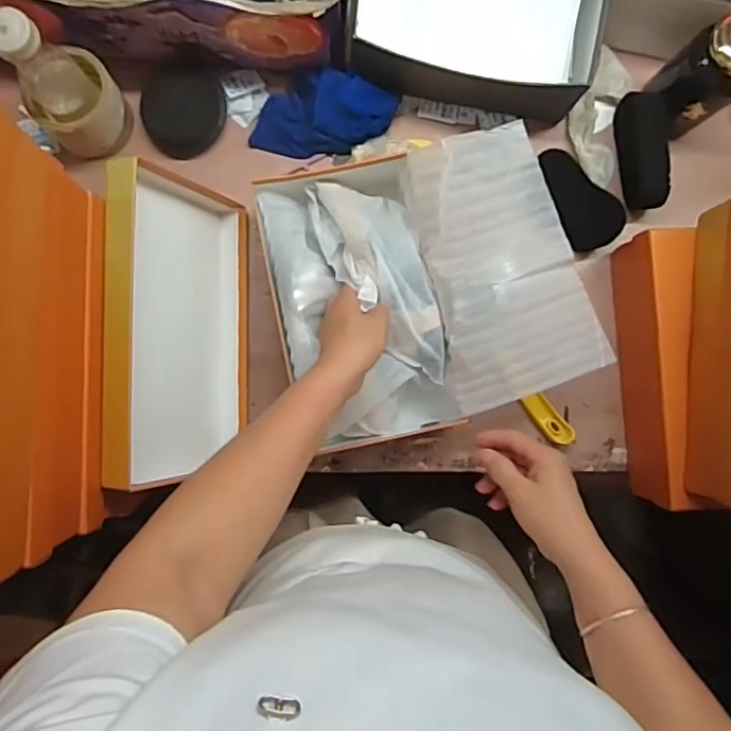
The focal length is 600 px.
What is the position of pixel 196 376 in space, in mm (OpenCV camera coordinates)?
(-184, 11, 657)

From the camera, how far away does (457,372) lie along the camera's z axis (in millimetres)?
604

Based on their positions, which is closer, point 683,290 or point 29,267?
point 29,267

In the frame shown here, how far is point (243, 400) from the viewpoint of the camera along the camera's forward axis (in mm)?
671

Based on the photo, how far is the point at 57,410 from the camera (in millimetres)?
446

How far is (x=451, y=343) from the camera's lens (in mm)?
602

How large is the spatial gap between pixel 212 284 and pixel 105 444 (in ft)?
0.722

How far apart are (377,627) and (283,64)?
2.004 ft

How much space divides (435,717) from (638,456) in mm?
483

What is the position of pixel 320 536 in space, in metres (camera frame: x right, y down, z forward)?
(-0.042, 0.159, 0.569)

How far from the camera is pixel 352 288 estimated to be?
0.601 metres

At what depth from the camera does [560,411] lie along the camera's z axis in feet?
2.308

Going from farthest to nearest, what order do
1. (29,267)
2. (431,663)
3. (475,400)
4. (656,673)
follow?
(475,400)
(656,673)
(29,267)
(431,663)

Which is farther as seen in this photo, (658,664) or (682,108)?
(682,108)

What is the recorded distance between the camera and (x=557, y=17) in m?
0.652

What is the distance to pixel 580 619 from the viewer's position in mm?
495

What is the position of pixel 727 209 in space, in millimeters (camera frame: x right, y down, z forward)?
(346, -150, 577)

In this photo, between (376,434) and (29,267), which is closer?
(29,267)

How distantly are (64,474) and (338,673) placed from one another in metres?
0.286

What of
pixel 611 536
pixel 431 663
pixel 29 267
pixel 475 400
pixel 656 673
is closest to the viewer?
pixel 431 663

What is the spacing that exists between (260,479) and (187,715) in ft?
0.650

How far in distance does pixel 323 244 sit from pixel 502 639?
41.3 centimetres

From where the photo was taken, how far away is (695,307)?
2.000 ft
